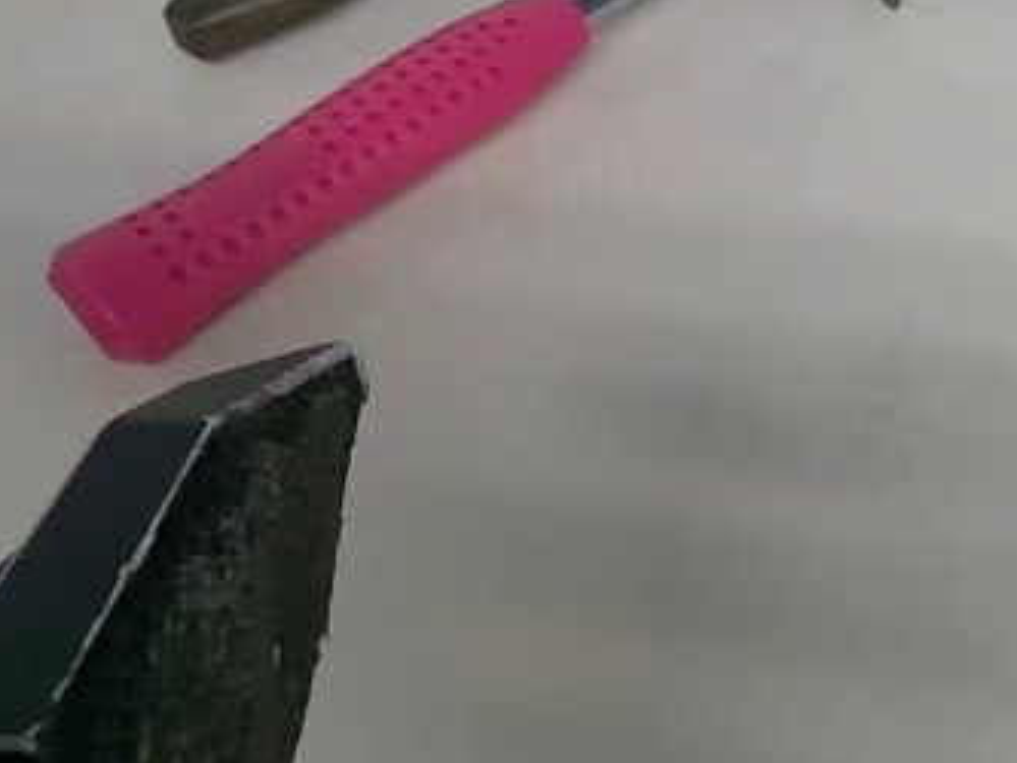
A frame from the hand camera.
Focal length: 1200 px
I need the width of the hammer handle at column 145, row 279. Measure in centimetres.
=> 2
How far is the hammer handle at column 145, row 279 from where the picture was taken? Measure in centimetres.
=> 18
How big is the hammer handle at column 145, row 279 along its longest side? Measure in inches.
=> 4
